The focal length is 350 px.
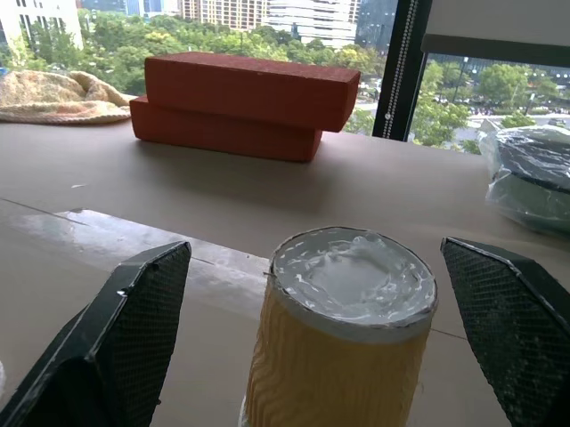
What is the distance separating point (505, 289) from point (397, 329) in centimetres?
2.4

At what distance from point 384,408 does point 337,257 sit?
4.1cm

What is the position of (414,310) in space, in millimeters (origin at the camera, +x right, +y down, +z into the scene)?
(30, 22, 79)

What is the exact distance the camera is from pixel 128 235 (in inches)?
10.27

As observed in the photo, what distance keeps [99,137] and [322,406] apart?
45.2 centimetres

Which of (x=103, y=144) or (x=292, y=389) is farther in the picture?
(x=103, y=144)

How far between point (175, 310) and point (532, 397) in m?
0.077

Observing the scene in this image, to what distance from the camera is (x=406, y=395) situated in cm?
9.5

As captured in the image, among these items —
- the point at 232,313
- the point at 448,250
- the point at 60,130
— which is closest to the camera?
the point at 448,250

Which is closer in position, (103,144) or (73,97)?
(103,144)

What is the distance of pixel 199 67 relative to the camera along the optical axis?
1.248ft

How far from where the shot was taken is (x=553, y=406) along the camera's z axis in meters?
0.060

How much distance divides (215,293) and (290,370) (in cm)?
13.0

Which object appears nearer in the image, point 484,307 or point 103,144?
point 484,307

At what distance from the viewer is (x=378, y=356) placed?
3.28 inches

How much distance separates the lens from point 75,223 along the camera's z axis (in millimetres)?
268

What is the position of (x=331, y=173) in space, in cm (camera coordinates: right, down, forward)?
(5.8, -4.6, 39.9)

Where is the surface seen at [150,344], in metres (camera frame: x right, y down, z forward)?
(-0.027, 0.027, 0.072)

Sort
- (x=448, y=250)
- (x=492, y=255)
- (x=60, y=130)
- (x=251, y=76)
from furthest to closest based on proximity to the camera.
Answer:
(x=60, y=130) > (x=251, y=76) > (x=448, y=250) > (x=492, y=255)

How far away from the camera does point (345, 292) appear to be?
0.280ft

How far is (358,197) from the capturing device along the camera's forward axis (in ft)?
1.146

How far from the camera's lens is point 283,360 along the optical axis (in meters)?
0.093

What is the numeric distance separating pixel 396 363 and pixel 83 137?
466 mm
